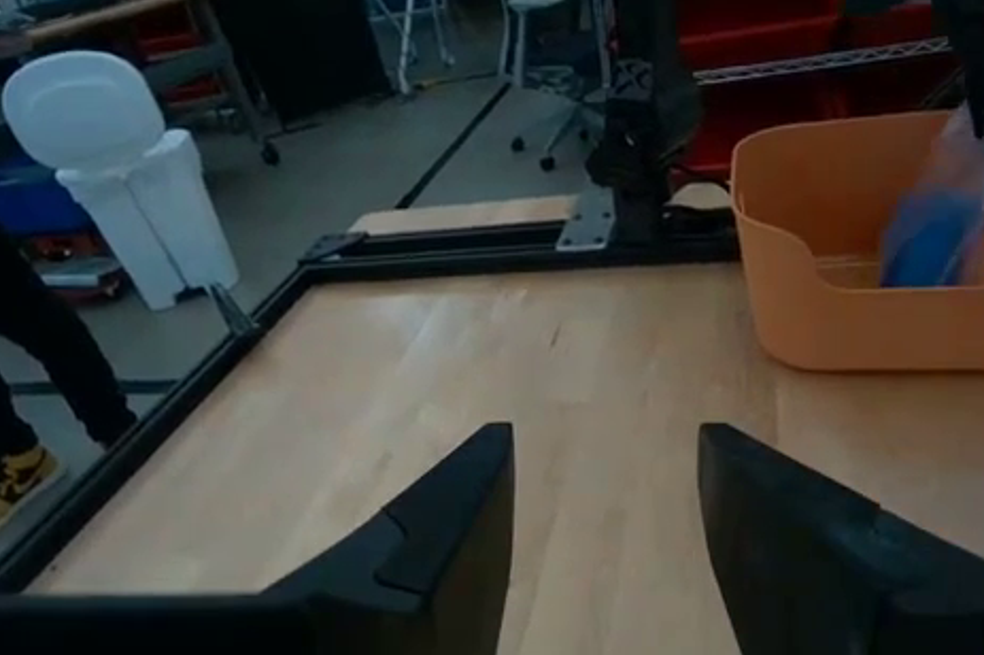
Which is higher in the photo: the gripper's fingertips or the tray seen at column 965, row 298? the tray seen at column 965, row 298
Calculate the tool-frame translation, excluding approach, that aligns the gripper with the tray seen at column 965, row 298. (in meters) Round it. 0.24m to the right, 0.06m down
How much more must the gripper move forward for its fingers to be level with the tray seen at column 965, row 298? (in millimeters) 289mm
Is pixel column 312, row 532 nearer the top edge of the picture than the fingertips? no
